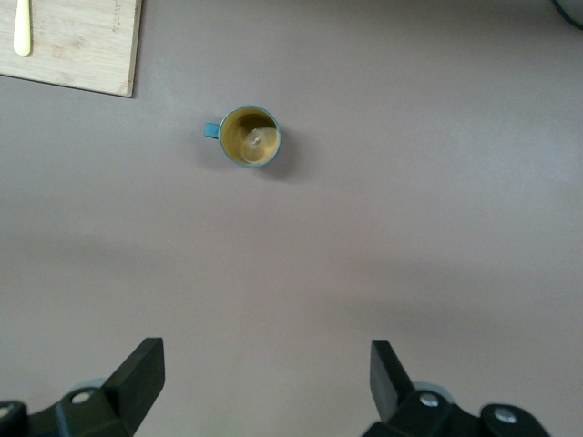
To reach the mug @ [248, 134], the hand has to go left.
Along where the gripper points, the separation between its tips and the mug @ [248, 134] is 411 mm.
